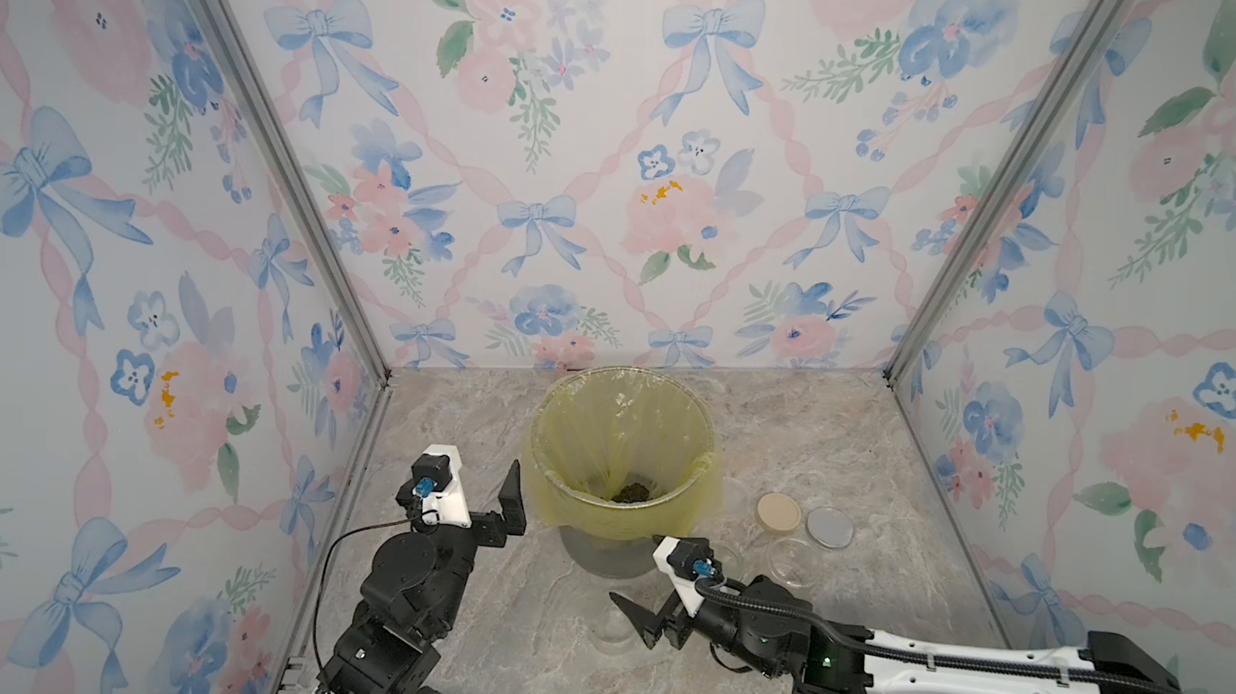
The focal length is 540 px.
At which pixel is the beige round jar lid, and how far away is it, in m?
(777, 511), 0.992 m
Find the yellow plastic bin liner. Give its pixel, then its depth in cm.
(642, 440), 89.6 cm
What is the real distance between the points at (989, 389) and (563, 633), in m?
0.866
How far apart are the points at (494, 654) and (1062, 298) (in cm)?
103.4
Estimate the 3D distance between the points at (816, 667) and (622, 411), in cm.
46.1
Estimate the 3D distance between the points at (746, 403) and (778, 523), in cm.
30.5
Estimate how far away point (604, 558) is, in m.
0.952
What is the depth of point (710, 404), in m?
1.181
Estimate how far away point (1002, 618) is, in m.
0.938
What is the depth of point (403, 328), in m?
1.178
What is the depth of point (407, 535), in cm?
49.8
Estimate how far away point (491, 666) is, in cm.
83.8
